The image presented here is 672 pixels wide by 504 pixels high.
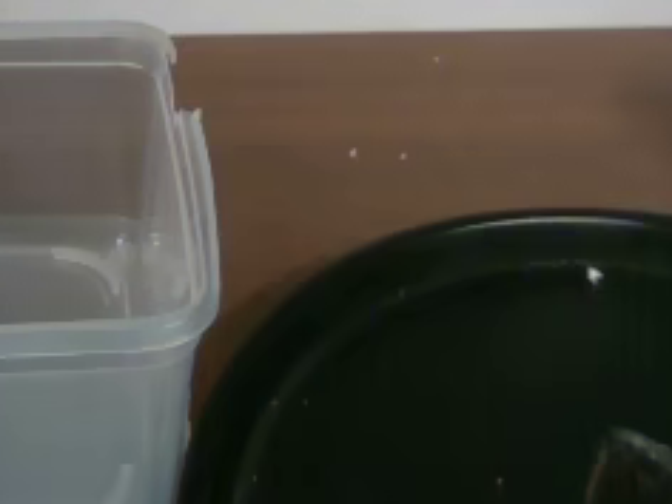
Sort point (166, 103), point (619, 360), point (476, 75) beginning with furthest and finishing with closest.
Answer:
point (476, 75), point (619, 360), point (166, 103)

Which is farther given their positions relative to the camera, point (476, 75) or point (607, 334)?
point (476, 75)

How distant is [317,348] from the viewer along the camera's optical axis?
371 millimetres

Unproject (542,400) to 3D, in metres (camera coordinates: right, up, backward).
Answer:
(0.073, -0.053, -0.368)

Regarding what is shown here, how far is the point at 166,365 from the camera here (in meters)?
0.223

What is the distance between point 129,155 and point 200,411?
12.0 centimetres

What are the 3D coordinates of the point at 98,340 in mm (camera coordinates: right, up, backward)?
(-56, -21, -214)

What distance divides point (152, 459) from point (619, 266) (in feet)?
0.863

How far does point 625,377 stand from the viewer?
38.5cm

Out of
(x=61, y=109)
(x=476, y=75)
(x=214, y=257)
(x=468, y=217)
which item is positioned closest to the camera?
(x=214, y=257)

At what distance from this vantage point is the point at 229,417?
0.322m

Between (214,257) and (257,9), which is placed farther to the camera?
(257,9)

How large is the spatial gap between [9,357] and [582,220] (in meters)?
0.301

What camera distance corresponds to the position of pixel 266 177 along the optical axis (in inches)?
18.81

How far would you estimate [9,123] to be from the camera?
1.183 ft

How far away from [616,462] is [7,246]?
341 millimetres

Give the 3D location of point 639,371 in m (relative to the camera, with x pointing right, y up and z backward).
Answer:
(0.112, -0.044, -0.390)

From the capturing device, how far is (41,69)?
0.345 metres

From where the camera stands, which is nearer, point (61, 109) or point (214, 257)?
point (214, 257)

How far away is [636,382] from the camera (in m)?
0.383

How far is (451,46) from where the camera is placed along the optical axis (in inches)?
25.32

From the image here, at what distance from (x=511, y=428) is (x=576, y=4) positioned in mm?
417

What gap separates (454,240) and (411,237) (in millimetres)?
20
